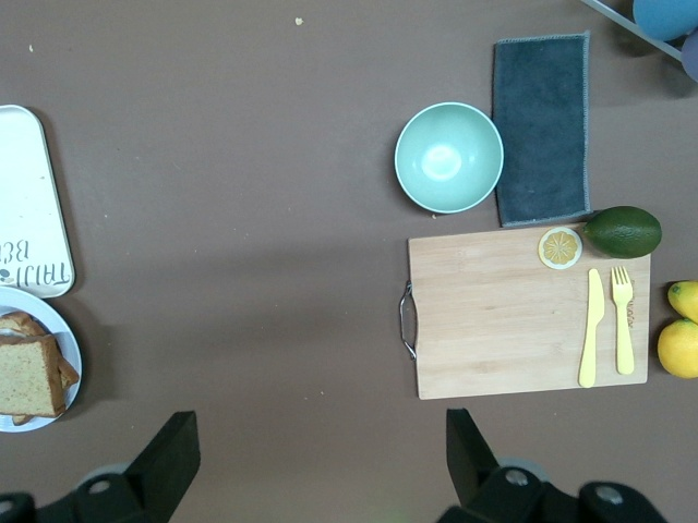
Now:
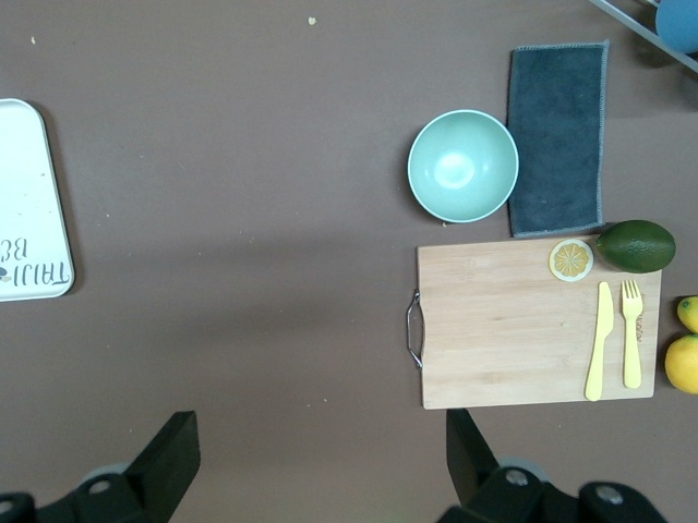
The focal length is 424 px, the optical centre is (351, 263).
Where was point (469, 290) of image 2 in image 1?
[460, 280]
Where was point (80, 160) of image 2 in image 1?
[78, 163]
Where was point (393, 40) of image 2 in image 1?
[378, 38]
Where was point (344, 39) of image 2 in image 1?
[330, 38]
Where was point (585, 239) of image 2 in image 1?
[573, 226]
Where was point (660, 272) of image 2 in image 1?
[648, 258]
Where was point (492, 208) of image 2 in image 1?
[479, 198]
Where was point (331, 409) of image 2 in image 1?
[327, 401]
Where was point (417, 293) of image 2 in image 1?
[409, 284]
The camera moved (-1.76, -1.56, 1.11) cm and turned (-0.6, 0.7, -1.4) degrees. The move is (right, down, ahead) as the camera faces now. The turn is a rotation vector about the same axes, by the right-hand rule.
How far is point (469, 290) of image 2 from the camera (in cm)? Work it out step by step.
In image 1: (460, 280)
Lens distortion: small
With the camera's turn undone = (460, 280) rotated by (0.6, -0.7, 1.4) degrees = (454, 278)
Disparity in x = 454 − 469 = -15 px
Pixels from centre = 454 − 351 = 103 px
Depth = (focal length × move right − pixels from centre × move ahead) / disparity = (424 × (-1.76) − 103 × 1.11) / (-15) = (-746.24 − 114.33) / (-15) = -860.57 / (-15) = 57.4 cm
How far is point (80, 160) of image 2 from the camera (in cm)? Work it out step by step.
In image 1: (78, 163)
Lens distortion: small
With the camera's turn undone = (78, 163) rotated by (0.6, -0.7, 1.4) degrees = (72, 151)
Disparity in y = 151 − 160 = -9 px, too small to triangulate
Depth by eye ≈ 55.9 cm
